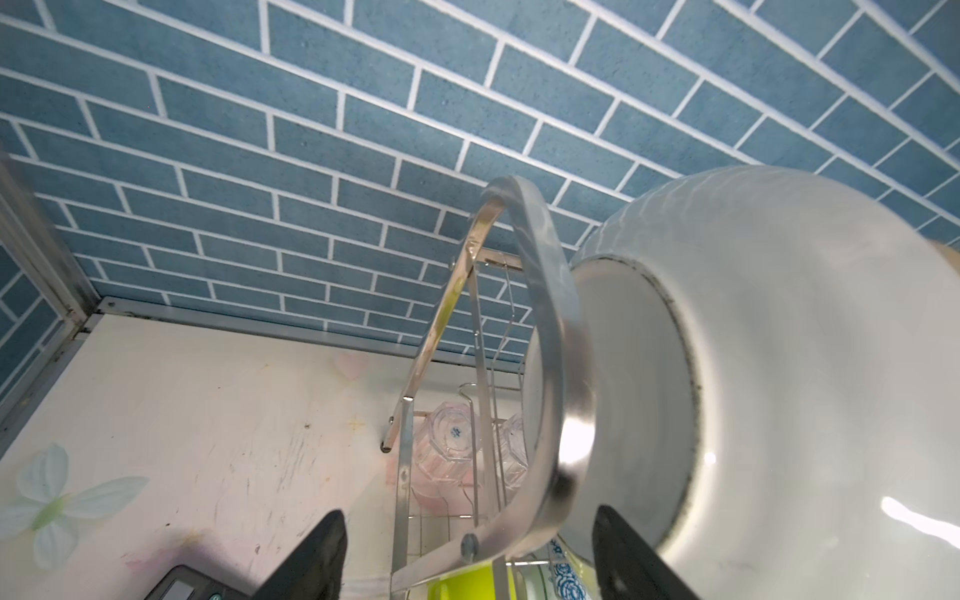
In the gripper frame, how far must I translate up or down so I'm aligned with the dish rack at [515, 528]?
0.016 metres down.

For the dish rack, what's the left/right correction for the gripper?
0.016 metres right.

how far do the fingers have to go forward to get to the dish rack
0.009 metres.

